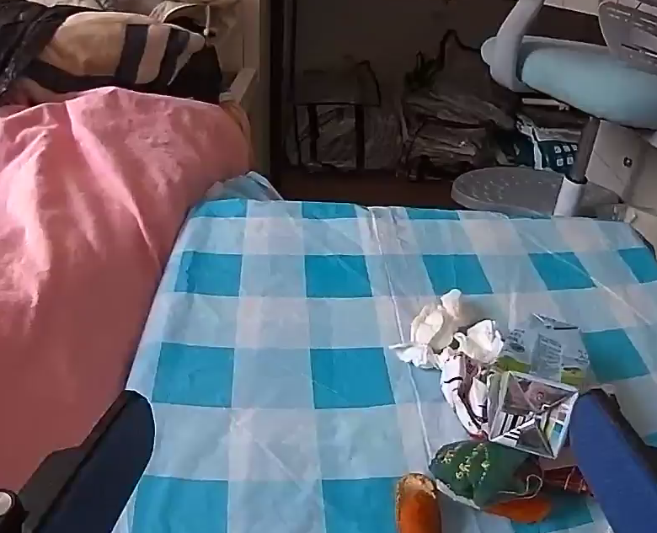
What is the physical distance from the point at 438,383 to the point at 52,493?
0.316 m

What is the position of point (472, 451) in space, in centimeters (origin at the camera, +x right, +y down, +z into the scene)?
(8.1, 10.6, 27.5)

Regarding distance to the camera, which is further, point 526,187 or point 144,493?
point 526,187

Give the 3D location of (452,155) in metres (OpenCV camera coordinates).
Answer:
(0.356, -0.320, 1.443)

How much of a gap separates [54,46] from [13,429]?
521mm

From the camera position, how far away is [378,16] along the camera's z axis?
150.1 cm

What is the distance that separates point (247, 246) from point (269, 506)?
257mm

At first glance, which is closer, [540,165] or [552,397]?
[552,397]

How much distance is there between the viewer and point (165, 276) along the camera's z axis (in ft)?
1.432

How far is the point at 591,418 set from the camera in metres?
0.100

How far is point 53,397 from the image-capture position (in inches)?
11.95

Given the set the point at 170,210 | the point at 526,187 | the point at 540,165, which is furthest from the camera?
the point at 540,165

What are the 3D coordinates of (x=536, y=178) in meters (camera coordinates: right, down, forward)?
(0.500, -0.210, 1.166)

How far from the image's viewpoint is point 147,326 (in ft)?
1.276

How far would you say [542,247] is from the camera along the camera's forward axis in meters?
0.499

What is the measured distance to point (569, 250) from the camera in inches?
19.59

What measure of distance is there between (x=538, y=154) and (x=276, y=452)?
1324 mm

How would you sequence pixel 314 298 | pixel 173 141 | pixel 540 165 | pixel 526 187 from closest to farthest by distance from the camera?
pixel 314 298 → pixel 173 141 → pixel 526 187 → pixel 540 165

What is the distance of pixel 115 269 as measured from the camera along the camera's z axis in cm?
40.9

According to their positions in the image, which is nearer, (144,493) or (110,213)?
(144,493)

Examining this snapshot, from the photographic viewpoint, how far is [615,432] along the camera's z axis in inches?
3.53

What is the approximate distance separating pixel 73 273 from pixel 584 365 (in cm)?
37.8

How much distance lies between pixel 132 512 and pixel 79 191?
0.314 meters
